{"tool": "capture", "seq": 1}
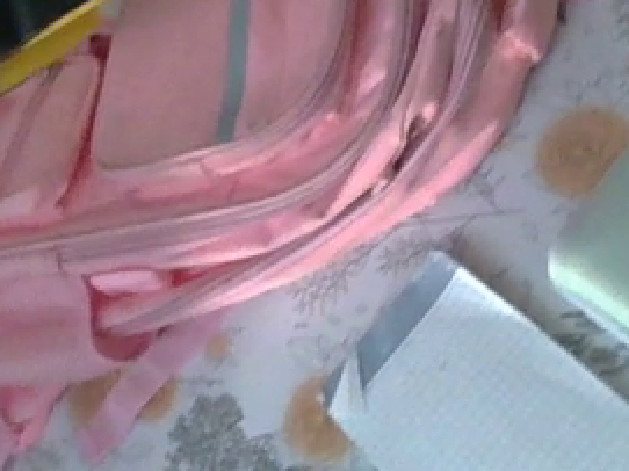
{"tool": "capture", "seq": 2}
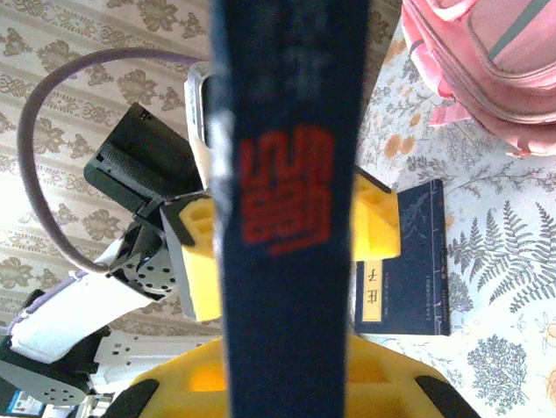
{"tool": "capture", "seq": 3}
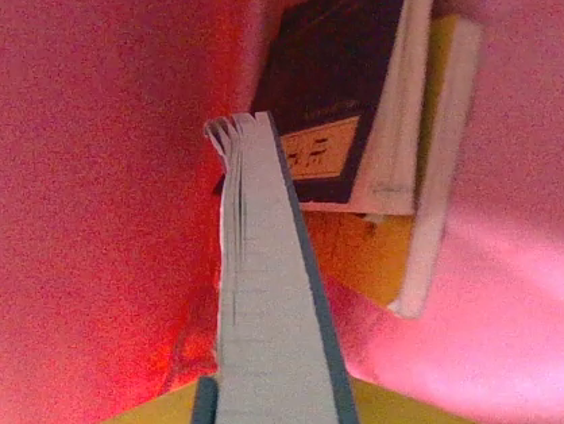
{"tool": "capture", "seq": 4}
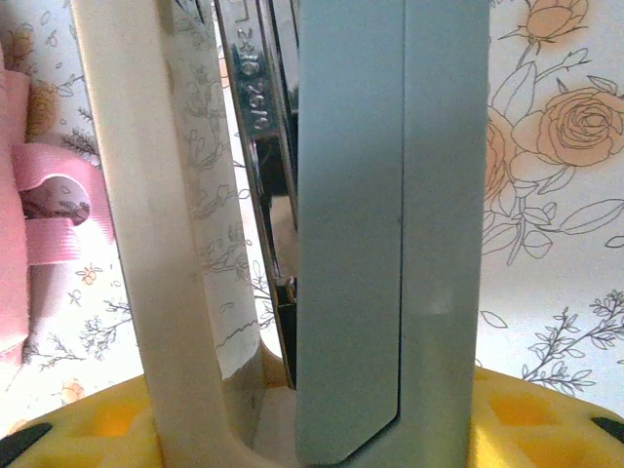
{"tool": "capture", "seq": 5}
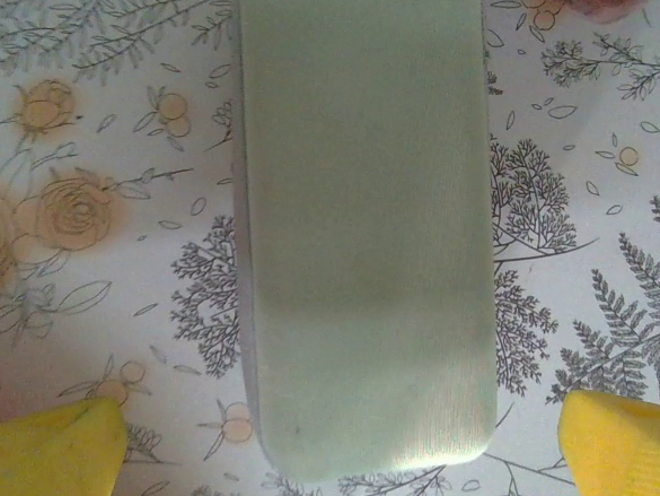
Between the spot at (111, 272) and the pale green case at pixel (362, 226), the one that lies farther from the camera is the spot at (111, 272).
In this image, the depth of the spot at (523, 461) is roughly 169 millimeters.
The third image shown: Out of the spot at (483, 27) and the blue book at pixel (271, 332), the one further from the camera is the spot at (483, 27).
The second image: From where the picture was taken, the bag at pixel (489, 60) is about 275 millimeters away.
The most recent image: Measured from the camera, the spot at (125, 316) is 161 millimeters away.
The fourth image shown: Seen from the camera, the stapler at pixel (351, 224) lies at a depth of 59 millimeters.
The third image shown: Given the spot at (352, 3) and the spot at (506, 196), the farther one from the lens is the spot at (352, 3).
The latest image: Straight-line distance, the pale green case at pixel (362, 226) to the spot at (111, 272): 100 millimeters.
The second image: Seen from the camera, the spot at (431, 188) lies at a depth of 422 millimeters.
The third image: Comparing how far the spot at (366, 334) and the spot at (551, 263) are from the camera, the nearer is the spot at (551, 263).
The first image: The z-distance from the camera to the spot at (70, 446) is 514 millimeters.
